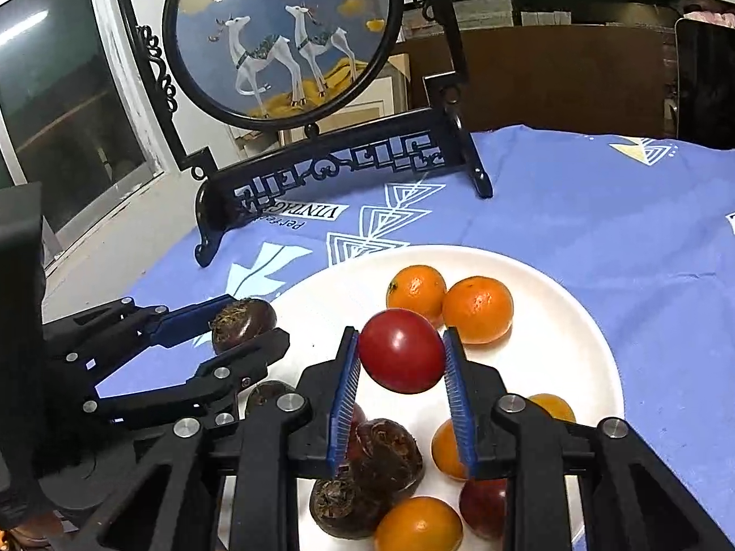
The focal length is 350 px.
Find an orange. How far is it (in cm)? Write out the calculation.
Pixel: (476, 304)
Edge pixels: (442, 310), (513, 310)
Size in pixels = 513 - 442 = 71 px
Actual size ~ 4.4 cm
Depth = focal length * actual size / size in pixels = 350 * 4.4 / 71 = 21.7 cm
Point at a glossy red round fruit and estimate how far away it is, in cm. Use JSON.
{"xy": [400, 350], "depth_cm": 10.4}
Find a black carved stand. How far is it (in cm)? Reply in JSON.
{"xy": [419, 140], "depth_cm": 42.3}
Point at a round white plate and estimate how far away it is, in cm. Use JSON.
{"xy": [555, 350], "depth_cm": 19.2}
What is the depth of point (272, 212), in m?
0.479
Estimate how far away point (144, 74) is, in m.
0.326
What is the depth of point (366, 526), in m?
0.124
